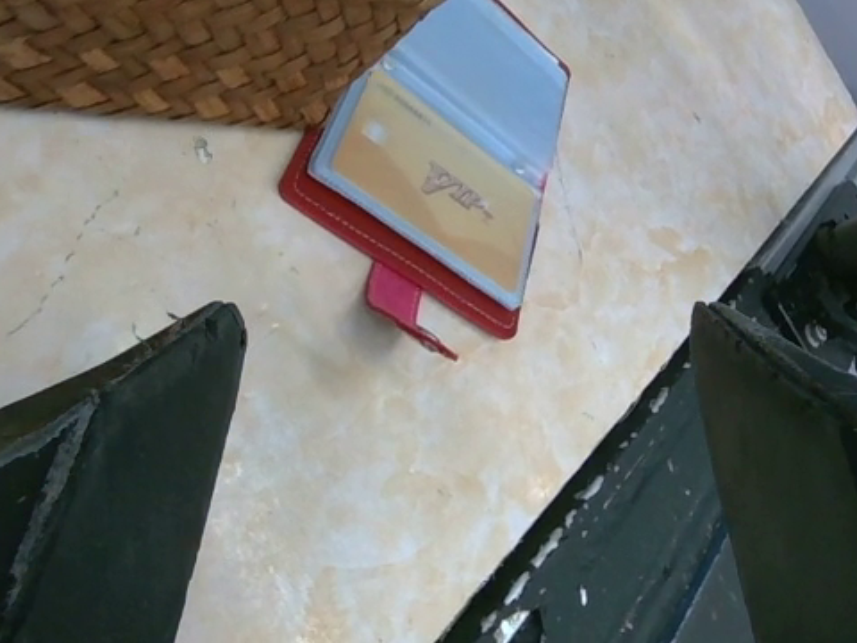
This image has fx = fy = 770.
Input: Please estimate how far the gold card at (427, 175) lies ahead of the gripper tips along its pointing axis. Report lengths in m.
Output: Roughly 0.115 metres
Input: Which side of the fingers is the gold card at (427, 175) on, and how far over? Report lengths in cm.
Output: Left 1.4 centimetres
